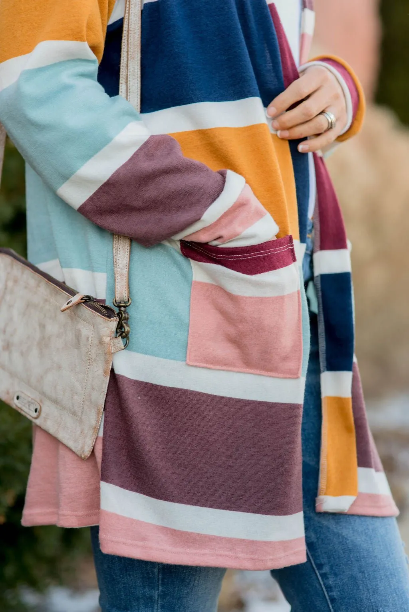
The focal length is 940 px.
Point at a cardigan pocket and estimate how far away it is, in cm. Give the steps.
Location: (245, 308)
Edges: (232, 248), (260, 374)
Size in pixels = √((260 − 232)² + (374 − 248)²) = 129 px
Real size ≈ 16.0 cm
Depth = focal length × real size ÷ size in pixels = 940 × 16.0 ÷ 129 = 116.6 cm
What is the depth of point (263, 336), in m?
1.157
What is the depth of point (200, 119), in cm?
119.1
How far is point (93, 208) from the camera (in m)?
1.160
